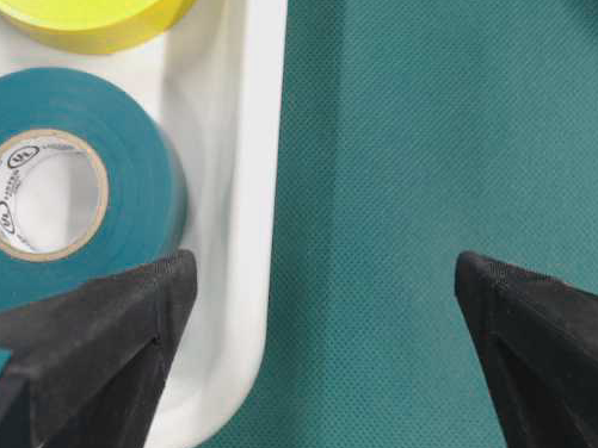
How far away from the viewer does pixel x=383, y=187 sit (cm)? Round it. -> 22
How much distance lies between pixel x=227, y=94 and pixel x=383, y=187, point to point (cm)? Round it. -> 5
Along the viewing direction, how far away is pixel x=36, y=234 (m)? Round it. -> 0.23
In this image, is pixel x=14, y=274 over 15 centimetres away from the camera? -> yes
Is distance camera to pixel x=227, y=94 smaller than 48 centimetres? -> yes
